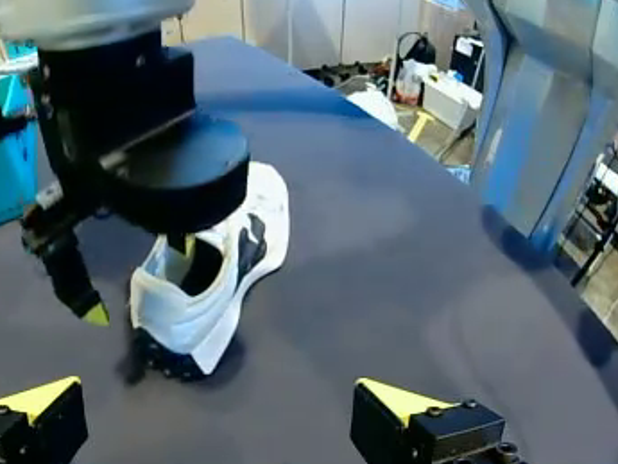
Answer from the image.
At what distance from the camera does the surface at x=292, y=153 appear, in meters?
About 0.616m

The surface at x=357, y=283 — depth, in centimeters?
About 43.4cm

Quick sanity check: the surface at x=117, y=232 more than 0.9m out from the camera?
Nope

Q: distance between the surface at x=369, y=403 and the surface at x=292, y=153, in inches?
About 21.5in

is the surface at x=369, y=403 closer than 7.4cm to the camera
Nope

